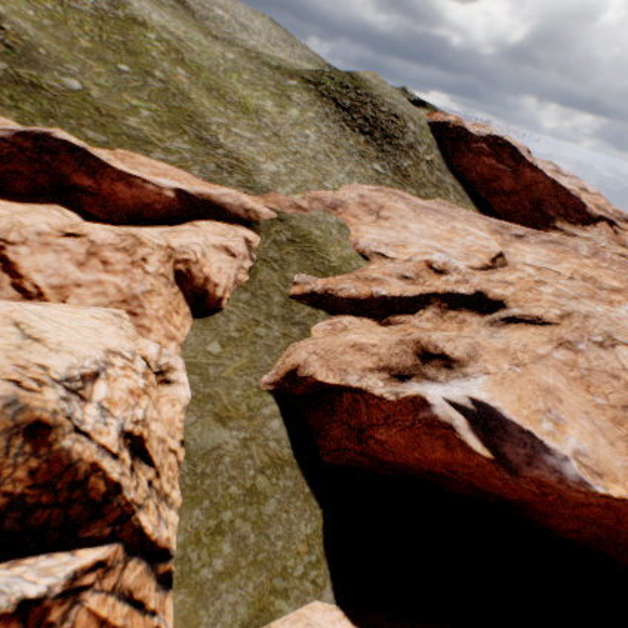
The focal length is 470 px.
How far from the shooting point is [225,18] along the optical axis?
2799 inches

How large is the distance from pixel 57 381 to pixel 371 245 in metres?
23.8

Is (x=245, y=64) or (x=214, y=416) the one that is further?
(x=245, y=64)

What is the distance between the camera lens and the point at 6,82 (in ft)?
101

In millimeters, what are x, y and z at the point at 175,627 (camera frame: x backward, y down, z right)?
(-14796, 9484, -4136)

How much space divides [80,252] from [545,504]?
2205 centimetres

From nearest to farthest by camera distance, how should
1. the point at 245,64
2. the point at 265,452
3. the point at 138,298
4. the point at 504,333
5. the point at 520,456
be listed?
the point at 520,456, the point at 265,452, the point at 138,298, the point at 504,333, the point at 245,64

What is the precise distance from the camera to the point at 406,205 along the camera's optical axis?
4105cm

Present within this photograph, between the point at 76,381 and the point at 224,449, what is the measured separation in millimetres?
7292

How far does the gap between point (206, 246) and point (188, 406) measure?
31.2 ft

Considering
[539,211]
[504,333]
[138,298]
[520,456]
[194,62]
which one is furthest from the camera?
[539,211]

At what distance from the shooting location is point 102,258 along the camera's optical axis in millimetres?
21400

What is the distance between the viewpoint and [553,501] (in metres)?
18.3

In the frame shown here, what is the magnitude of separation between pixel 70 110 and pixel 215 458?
2521 centimetres

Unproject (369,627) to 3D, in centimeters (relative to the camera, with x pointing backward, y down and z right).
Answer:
(-1607, 1068, 194)

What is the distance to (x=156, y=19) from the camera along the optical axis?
49.4m

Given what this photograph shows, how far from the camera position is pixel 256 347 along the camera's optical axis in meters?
24.3

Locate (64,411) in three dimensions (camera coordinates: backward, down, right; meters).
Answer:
(-13.13, 2.55, -6.51)

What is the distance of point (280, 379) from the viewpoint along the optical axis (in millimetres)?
22619

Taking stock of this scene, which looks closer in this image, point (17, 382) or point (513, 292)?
point (17, 382)

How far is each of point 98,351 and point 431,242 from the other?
26.6m

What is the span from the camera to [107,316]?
19.2 metres

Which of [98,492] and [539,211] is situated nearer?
[98,492]
